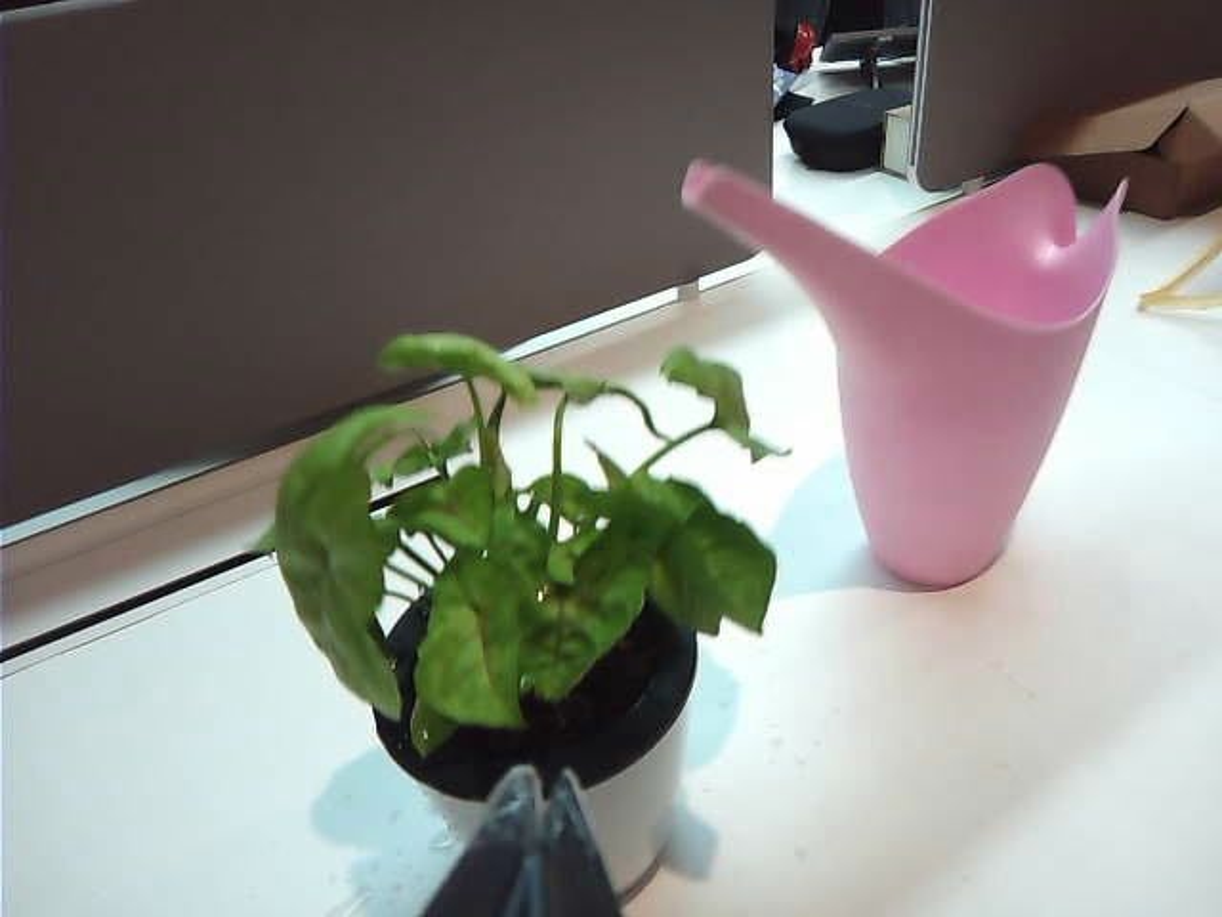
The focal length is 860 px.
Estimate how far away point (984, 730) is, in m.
0.453
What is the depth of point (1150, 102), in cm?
92.8
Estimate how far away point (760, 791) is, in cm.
43.8
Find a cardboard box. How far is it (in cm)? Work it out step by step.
Location: (1159, 142)
Opposite edges: (1119, 106), (1146, 212)
Size in pixels = sqrt((1146 - 1119)^2 + (212 - 106)^2) = 109 px
Physical size: about 11.7 cm
Distance = focal length * physical size / size in pixels = 860 * 11.7 / 109 = 92.3 cm
